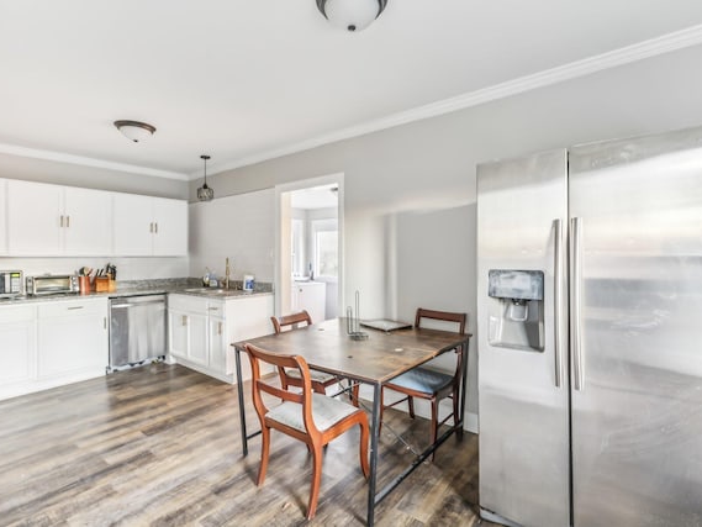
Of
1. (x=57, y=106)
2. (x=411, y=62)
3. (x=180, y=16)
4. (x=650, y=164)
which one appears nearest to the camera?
(x=650, y=164)

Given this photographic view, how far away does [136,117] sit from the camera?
3.18 m

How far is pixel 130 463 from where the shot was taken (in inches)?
94.7

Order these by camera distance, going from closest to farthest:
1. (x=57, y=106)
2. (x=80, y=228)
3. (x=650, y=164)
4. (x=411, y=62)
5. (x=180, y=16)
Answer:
(x=650, y=164), (x=180, y=16), (x=411, y=62), (x=57, y=106), (x=80, y=228)

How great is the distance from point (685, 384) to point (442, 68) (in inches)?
81.9

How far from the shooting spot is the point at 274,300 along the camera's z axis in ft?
14.1

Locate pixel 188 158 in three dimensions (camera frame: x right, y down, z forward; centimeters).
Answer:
(-200, -128, 456)

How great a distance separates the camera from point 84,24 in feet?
6.19

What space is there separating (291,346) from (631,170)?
1962 millimetres

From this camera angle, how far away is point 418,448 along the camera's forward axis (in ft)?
8.56

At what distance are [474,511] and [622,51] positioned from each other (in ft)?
8.93

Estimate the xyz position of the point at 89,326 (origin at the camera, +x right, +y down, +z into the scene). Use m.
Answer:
(-2.82, 0.68, 3.98)

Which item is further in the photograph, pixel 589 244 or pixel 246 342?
pixel 246 342

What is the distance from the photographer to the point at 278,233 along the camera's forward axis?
13.9 ft

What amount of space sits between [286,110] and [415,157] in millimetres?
1121

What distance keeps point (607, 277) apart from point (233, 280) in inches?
160

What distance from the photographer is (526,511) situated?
185 centimetres

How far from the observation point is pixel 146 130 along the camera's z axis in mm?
3296

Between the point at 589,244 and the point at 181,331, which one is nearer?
the point at 589,244

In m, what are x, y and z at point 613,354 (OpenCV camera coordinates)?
(1.13, 0.39, 1.63)

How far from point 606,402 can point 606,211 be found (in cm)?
83

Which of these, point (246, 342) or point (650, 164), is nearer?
point (650, 164)

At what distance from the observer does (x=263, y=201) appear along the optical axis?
4.36 meters
